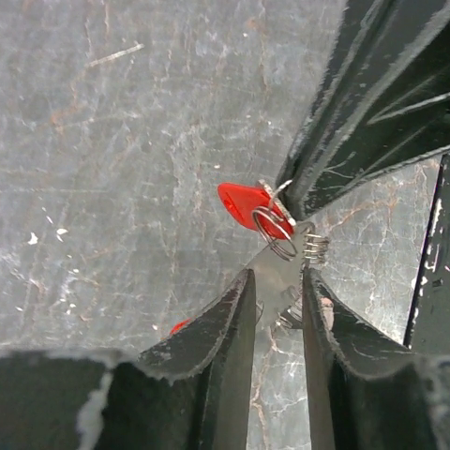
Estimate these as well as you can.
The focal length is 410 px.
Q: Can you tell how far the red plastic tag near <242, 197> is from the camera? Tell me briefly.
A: Roughly 153 mm.
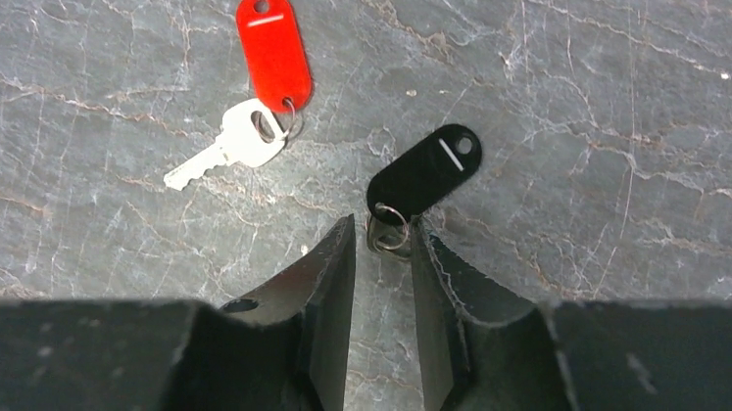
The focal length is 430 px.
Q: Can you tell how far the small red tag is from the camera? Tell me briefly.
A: Roughly 164 mm.
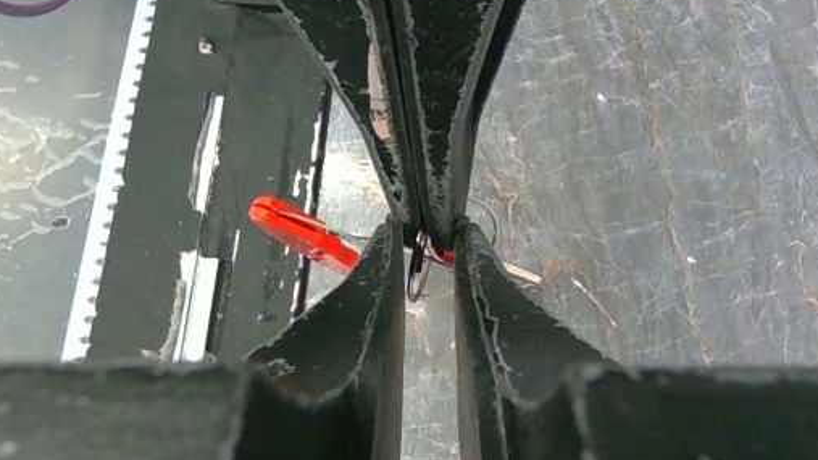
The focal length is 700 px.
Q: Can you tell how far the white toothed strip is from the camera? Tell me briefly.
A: Roughly 426 mm.
